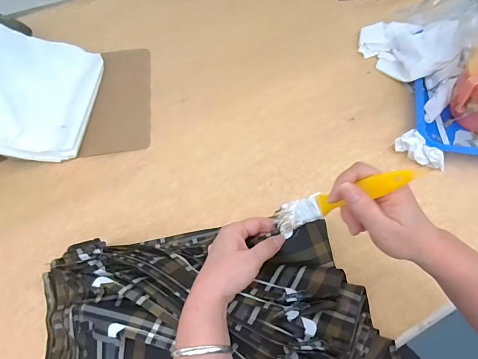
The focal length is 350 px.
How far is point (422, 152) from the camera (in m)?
0.54
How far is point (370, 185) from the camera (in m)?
0.34
